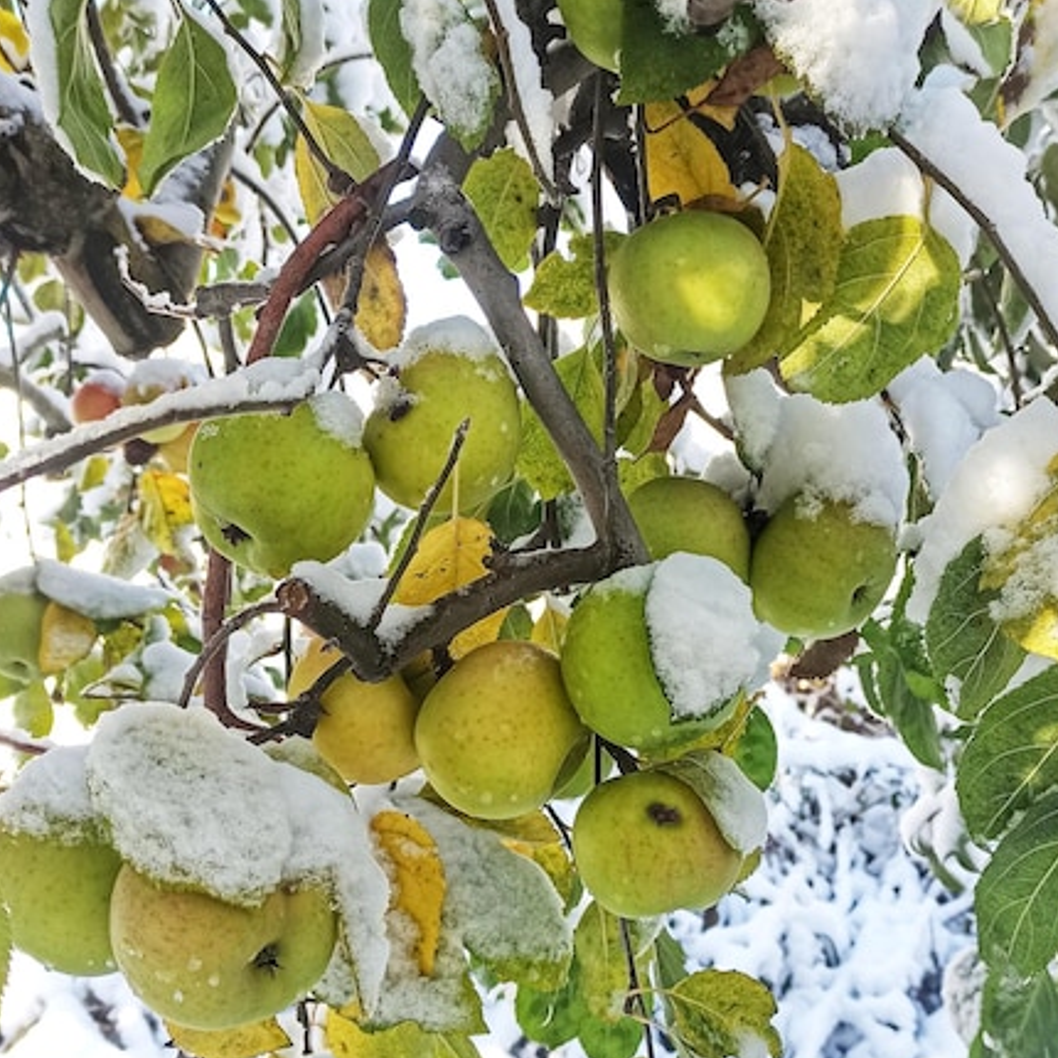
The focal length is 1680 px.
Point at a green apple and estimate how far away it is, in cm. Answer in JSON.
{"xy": [217, 950], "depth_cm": 52.7}
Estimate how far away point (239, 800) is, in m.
0.53
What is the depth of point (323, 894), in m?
0.55
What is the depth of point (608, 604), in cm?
57.1
